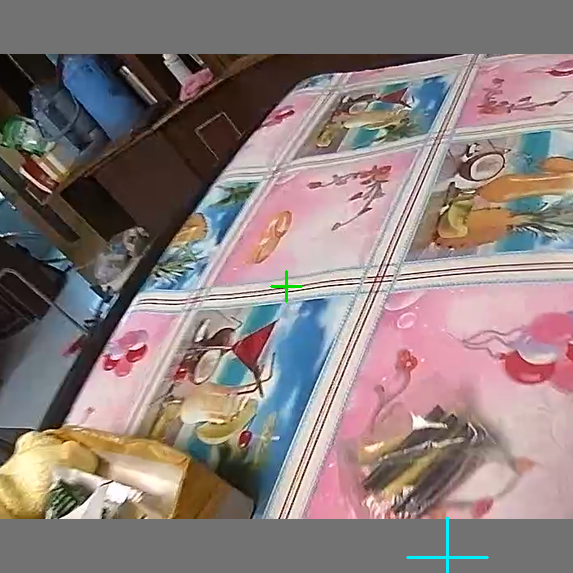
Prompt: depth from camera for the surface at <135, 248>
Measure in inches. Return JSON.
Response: {"result_in": 73.9}

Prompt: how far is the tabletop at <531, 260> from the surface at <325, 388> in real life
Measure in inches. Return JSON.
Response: {"result_in": 4.5}

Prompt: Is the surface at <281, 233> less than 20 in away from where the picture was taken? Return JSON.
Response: {"result": true}

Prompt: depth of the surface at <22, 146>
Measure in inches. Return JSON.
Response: {"result_in": 70.0}

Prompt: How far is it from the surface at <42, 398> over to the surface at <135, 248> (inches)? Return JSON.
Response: {"result_in": 46.2}

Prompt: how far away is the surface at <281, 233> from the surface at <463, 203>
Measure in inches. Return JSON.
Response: {"result_in": 5.3}

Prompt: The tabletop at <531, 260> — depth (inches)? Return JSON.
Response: {"result_in": 8.3}

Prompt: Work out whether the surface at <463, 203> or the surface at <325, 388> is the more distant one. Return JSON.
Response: {"result": "surface at <463, 203>"}

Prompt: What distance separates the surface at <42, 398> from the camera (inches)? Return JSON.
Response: {"result_in": 96.2}

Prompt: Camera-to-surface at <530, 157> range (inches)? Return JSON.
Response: {"result_in": 10.7}

